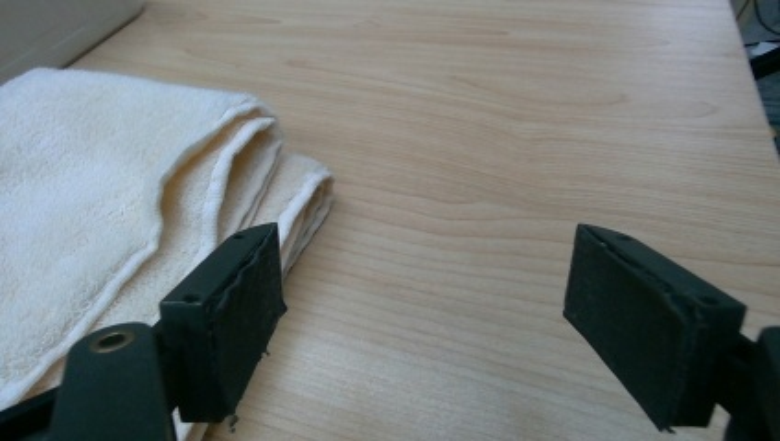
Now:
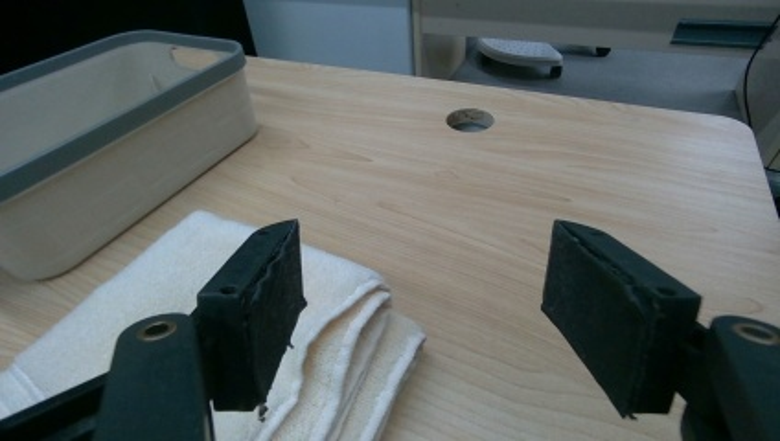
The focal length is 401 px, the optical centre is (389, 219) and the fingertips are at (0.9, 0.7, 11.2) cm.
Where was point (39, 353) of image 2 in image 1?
out of view
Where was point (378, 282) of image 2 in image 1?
[255, 104]
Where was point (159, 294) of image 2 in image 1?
out of view
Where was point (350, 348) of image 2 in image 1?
[222, 178]
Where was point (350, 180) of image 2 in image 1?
[254, 44]
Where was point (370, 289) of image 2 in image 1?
[244, 112]
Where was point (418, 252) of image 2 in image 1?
[332, 104]
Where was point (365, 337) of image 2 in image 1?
[247, 173]
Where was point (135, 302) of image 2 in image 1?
out of view
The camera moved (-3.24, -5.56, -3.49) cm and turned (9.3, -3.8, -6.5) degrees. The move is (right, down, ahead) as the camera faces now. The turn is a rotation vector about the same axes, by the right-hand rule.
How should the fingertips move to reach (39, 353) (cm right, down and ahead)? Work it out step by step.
Match in image 1: out of view, so can't triangulate
Depth ≈ 19.0 cm
Right of the camera = (x − centre x) × depth ÷ focal length = (39 − 389) × 19.0 ÷ 401 = -16.6 cm
Down from the camera = (y − centre y) × depth ÷ focal length = (353 − 219) × 19.0 ÷ 401 = 6.3 cm
From the fingertips = (right, down, depth) − fingertips = (-16.6, 6.3, 19.0) − (0.9, 0.7, 11.2) = (-17.5, 5.6, 7.8) cm
Would closing now pinch that exact spot? no
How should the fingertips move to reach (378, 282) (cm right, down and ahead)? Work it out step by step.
Match in image 1: (255, 104)
Lens distortion: small
Corrected for the turn = (255, 104) rotated by (-9.3, 3.8, 6.5) degrees = (297, 161)
Disparity in y = 161 − 282 = -121 px
Pixels from centre = 161 − 219 = -58 px
Depth = (focal length × move down − pixels from centre × move ahead) ÷ disparity = (401 × (-5.56) − (-58) × (-3.49)) ÷ (-121) = (-2229.56 − 202.42) ÷ (-121) = -2431.98 ÷ (-121) = 20.1 cm
Right of the camera = (x − centre x) × depth ÷ focal length = (378 − 389) × 20.1 ÷ 401 = -0.6 cm
Down from the camera = (y − centre y) × depth ÷ focal length = (282 − 219) × 20.1 ÷ 401 = 3.2 cm
From the fingertips = (right, down, depth) − fingertips = (-0.6, 3.2, 20.1) − (0.9, 0.7, 11.2) = (-1.5, 2.5, 8.9) cm
Would closing now pinch that exact spot? no
